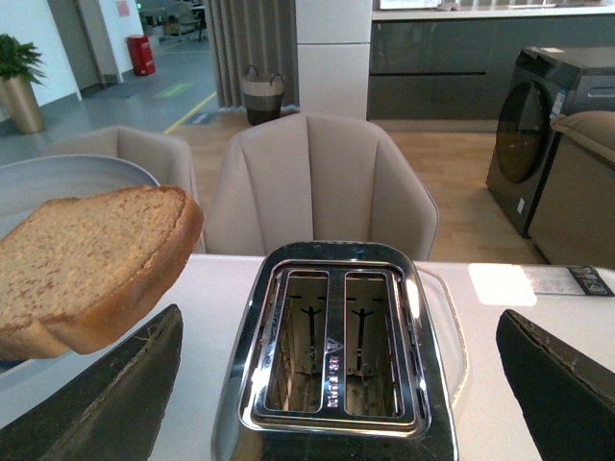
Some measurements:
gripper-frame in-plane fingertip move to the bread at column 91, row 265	left by 11.6 cm, down by 3.9 cm
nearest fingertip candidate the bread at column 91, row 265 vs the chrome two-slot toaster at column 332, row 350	bread
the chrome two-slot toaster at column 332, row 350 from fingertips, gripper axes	right by 1.0 cm, down by 14.4 cm, forward by 12.5 cm
